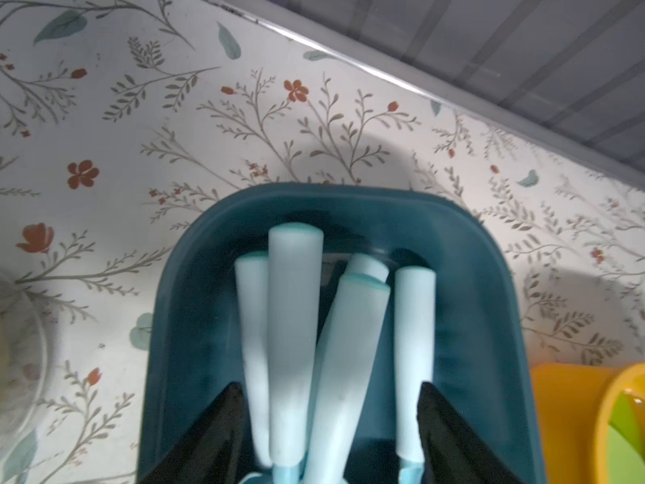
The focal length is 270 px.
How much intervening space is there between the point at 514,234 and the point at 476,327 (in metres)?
0.12

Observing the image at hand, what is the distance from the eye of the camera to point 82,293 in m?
0.15

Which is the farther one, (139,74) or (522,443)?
(139,74)

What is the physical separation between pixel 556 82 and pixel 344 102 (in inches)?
7.89

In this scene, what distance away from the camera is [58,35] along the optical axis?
0.17m

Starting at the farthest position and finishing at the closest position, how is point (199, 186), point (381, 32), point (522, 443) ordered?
1. point (381, 32)
2. point (199, 186)
3. point (522, 443)

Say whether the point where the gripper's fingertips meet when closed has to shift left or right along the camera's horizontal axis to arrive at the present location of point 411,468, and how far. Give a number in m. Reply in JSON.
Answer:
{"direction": "right", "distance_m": 0.047}

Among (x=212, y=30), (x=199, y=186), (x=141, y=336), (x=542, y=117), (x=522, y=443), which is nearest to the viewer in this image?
(x=522, y=443)

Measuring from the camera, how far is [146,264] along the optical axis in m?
0.16

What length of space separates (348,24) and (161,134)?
0.18 metres

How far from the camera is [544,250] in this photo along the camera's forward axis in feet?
0.75

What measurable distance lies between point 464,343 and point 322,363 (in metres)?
0.09

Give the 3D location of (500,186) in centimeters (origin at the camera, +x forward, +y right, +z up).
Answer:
(23.1, 15.4, 4.5)

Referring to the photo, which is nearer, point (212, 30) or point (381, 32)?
point (212, 30)

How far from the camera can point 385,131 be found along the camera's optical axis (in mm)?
214

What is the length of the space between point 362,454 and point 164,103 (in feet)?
0.80

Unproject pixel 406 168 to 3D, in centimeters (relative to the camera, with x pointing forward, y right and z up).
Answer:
(21.3, 6.7, 5.5)

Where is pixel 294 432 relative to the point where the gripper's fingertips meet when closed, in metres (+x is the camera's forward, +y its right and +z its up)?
(0.029, -0.015, -0.031)

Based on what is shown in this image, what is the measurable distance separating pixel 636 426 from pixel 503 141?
0.23 m

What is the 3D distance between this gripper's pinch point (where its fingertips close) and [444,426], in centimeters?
3.8

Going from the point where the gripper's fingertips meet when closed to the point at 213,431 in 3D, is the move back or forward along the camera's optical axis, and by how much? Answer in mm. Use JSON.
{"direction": "back", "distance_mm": 23}

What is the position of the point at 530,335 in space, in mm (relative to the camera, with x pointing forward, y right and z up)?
(210, 164, -69)

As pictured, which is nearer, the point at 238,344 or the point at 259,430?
the point at 259,430

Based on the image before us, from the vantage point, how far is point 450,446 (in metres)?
0.07

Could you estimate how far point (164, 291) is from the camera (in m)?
0.10

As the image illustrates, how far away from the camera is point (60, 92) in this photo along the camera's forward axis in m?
0.17

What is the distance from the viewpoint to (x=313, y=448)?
0.13m
